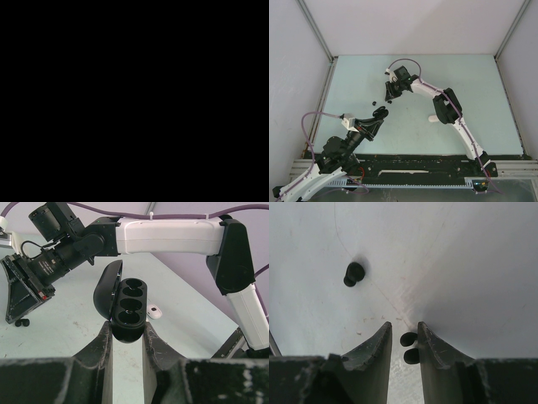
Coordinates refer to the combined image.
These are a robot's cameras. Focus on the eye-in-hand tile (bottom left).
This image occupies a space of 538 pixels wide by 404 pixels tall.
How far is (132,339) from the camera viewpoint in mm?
122

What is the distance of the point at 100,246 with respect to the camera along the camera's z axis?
0.329 m

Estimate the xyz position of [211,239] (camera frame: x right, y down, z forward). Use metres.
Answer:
(0.127, -0.105, 0.300)

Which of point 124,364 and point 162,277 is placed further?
point 162,277

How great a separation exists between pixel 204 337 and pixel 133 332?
53.7 centimetres

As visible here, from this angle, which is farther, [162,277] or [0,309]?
[162,277]

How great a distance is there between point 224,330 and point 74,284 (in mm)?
558

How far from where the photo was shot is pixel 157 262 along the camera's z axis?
35.70 inches

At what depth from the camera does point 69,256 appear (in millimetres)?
345

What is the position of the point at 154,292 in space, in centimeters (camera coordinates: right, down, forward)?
(7.5, -3.9, 68.3)

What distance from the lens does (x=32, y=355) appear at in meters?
0.338

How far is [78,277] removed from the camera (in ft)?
1.872

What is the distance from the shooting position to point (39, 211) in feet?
1.009

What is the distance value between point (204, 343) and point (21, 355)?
496mm

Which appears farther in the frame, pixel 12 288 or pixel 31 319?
pixel 31 319

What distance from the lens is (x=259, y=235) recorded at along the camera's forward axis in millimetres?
678

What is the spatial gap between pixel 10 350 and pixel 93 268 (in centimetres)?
39.0

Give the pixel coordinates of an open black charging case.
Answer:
(126, 309)
